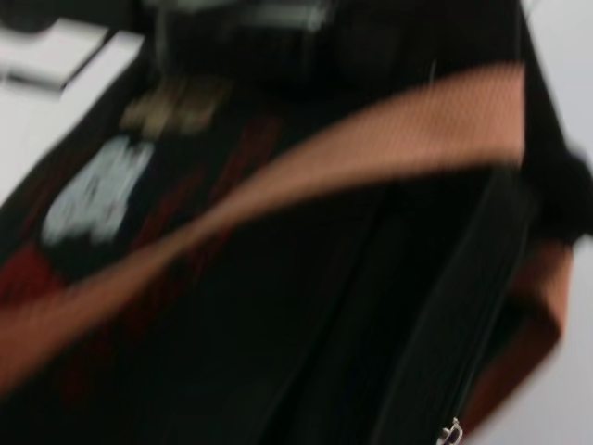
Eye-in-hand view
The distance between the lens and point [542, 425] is 50.4 centimeters.
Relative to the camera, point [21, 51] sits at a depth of 64.8 centimeters.
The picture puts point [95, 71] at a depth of 62.3 centimeters.
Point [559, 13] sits 64.6 centimeters from the camera.
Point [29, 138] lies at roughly 60.3 centimeters from the camera.
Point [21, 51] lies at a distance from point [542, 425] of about 67.0 centimeters.
